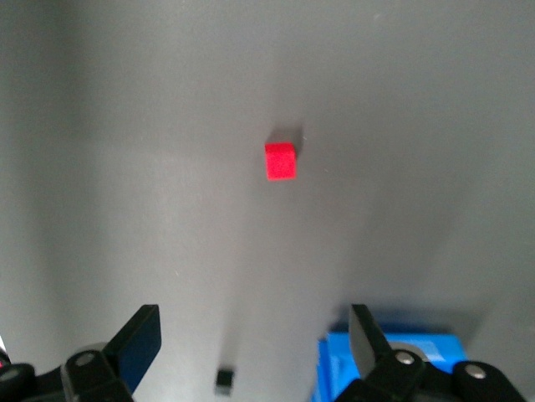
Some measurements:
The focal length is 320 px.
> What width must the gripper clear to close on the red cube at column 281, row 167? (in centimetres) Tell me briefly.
I'd say 4 centimetres.
